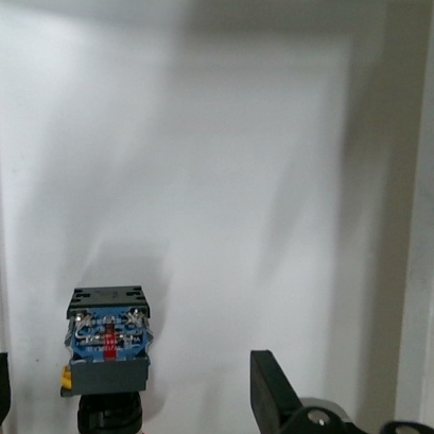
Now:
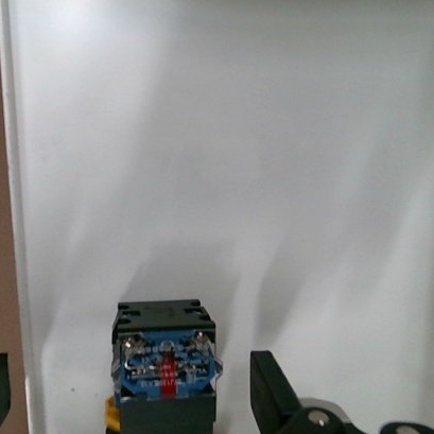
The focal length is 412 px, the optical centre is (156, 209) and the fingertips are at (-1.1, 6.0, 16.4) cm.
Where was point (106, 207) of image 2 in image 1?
[65, 210]
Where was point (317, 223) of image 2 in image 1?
[238, 223]
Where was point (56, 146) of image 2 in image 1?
[24, 161]
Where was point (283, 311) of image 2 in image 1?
[209, 294]
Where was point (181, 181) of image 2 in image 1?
[127, 191]
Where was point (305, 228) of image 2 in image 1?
[227, 228]
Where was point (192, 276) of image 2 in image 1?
[134, 266]
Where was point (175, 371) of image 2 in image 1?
[115, 339]
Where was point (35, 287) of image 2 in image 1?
[7, 274]
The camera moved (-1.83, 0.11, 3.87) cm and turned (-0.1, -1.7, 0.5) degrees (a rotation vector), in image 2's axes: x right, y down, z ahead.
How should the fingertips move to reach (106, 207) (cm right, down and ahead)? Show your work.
Same point in image 1: (65, 210)
Lens distortion: small
Corrected for the turn = (65, 210) rotated by (0.1, 1.7, -0.5) degrees = (78, 210)
Shift in x = 78 − 106 = -28 px
Pixels from centre = 78 − 156 = -78 px
Depth = (focal length × move right − pixels from centre × move ahead) ÷ shift = (412 × (-1.83) − (-78) × 3.87) ÷ (-28) = (-753.96 − (-301.86)) ÷ (-28) = -452.1 ÷ (-28) = 16.1 cm
Right of the camera = (x − centre x) × depth ÷ focal length = (106 − 156) × 16.1 ÷ 412 = -2.0 cm
Down from the camera = (y − centre y) × depth ÷ focal length = (207 − 209) × 16.1 ÷ 412 = -0.1 cm
From the fingertips = (right, down, depth) − fingertips = (-2.0, -0.1, 16.1) − (-1.1, 6.0, 16.4) = (-0.9, -6.1, -0.3) cm
Would closing now pinch that exact spot? no
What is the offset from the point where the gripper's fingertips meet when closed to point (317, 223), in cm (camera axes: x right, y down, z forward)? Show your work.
Same point in image 1: (238, 223)
Lens distortion: small
Corrected for the turn = (238, 223) rotated by (0.1, 1.7, -0.5) degrees = (251, 222)
Shift in x = 251 − 317 = -66 px
Pixels from centre = 251 − 156 = 95 px
Depth = (focal length × move right − pixels from centre × move ahead) ÷ shift = (412 × (-1.83) − 95 × 3.87) ÷ (-66) = (-753.96 − 367.65) ÷ (-66) = -1121.61 ÷ (-66) = 17.0 cm
Right of the camera = (x − centre x) × depth ÷ focal length = (317 − 156) × 17.0 ÷ 412 = 6.6 cm
Down from the camera = (y − centre y) × depth ÷ focal length = (223 − 209) × 17.0 ÷ 412 = 0.6 cm
From the fingertips = (right, down, depth) − fingertips = (6.6, 0.6, 17.0) − (-1.1, 6.0, 16.4) = (7.7, -5.4, 0.6) cm
Would closing now pinch that exact spot? no
